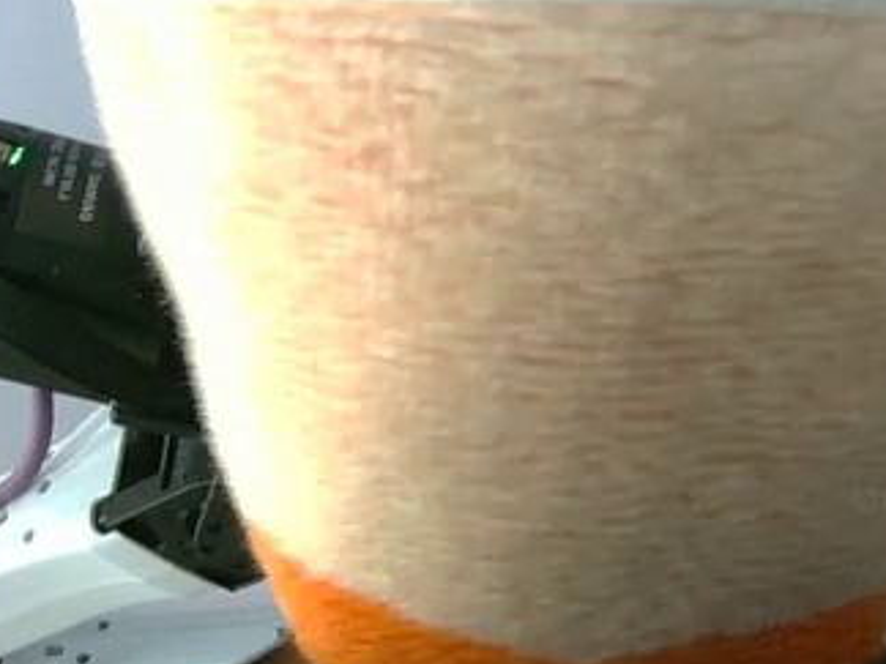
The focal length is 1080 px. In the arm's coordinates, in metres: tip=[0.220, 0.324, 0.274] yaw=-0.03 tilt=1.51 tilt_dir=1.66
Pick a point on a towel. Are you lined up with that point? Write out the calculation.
Towel: at (638, 165)
Going straight down, the gripper lands: right of the image
Offset right in the image ≈ 0.080 m (measured parallel to the ground, though from here the point appears left of the landing spot)
Offset up in the image ≈ -0.012 m
Image right, in the arm's axes = (cos(yaw), sin(yaw)) = (cos(-0.03), sin(-0.03)) = (1.000, -0.030)
Image up, in the arm's axes = (-sin(yaw), cos(yaw)) = (0.030, 1.000)
Move = offset right · image right + offset up · image up = 0.080 · (1.000, -0.030) + (-0.012) · (0.030, 1.000) = (0.080, -0.014) m
Goal = tip + move = (0.220, 0.324) + (0.080, -0.014) = (0.300, 0.310) m
Length of the move = √(0.080² + (-0.014)²) = 0.081 m
Lined up (within 0.02 m)? 0.081 ≥ 0.02, so no
